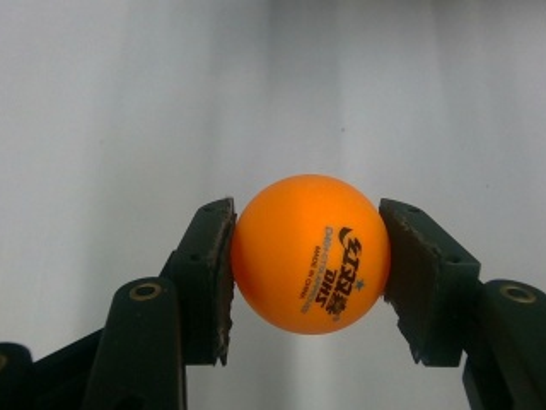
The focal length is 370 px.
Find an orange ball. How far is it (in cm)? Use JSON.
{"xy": [311, 246], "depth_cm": 6.9}
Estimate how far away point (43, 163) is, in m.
0.212
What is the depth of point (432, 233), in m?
0.076
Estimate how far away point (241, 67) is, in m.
0.217
